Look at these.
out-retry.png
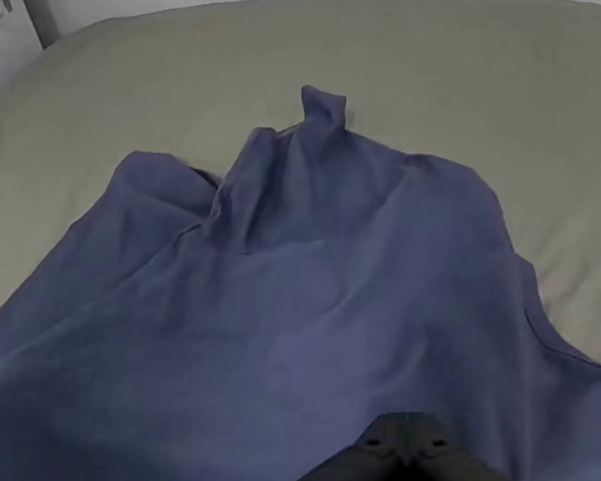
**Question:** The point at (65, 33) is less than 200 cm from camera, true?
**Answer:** yes

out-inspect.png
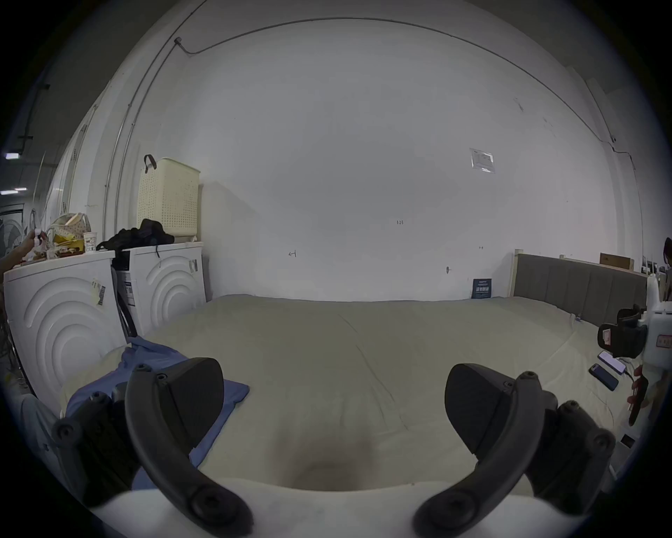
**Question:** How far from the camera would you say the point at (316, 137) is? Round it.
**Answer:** around 109 cm

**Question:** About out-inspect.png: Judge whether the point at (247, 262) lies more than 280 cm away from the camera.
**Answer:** no

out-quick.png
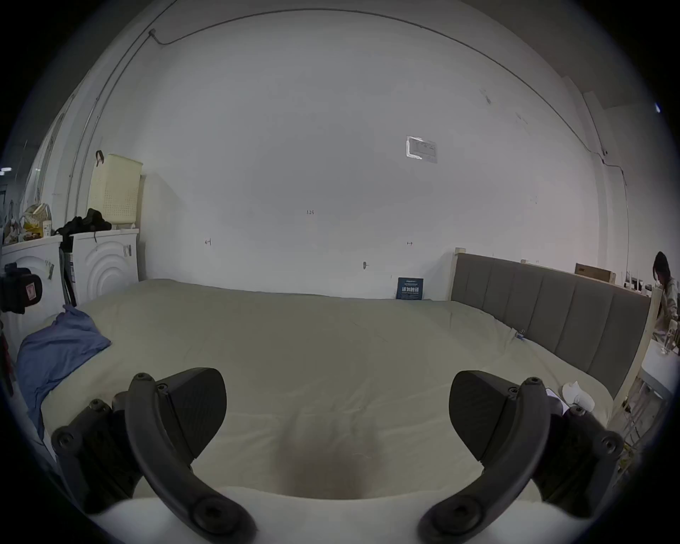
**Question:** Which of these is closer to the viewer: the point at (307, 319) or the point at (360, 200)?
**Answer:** the point at (307, 319)

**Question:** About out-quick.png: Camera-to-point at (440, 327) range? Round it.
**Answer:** around 77 cm

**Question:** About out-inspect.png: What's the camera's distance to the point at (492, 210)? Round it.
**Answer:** around 108 cm

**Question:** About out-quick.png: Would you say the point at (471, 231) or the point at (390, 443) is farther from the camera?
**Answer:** the point at (471, 231)

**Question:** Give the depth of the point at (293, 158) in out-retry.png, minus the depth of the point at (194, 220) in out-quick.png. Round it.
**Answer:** -71 cm

